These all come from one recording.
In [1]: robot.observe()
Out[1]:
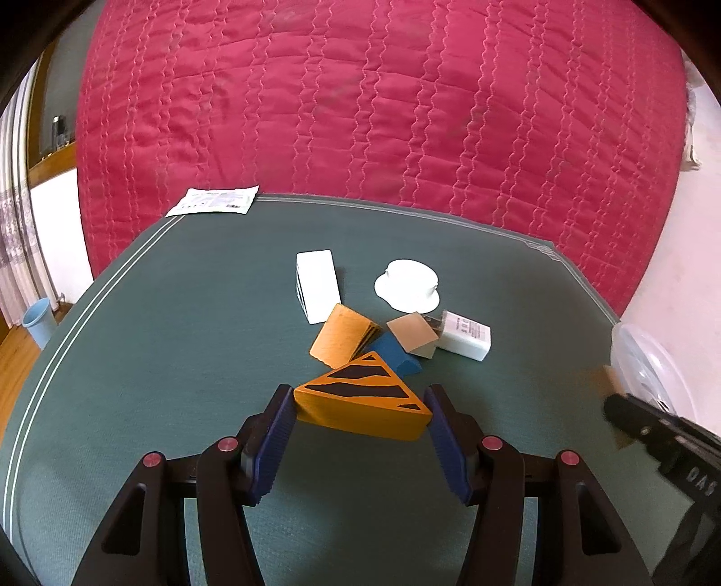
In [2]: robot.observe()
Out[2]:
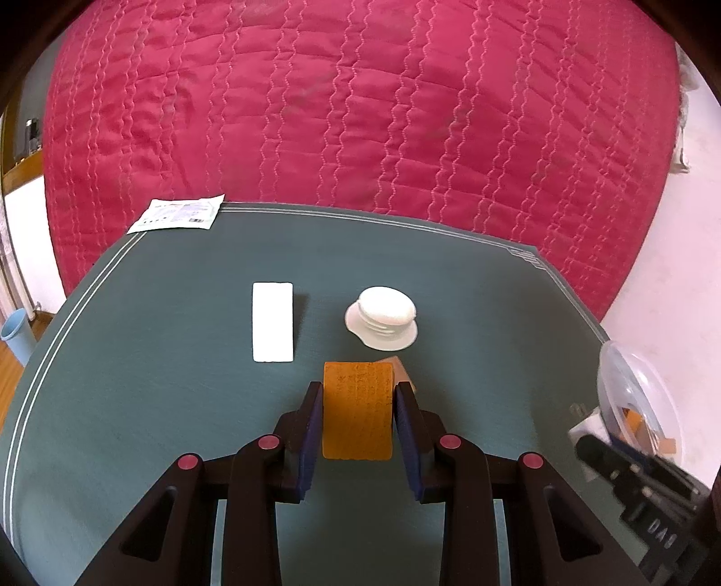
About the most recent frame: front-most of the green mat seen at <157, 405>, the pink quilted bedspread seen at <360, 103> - the green mat
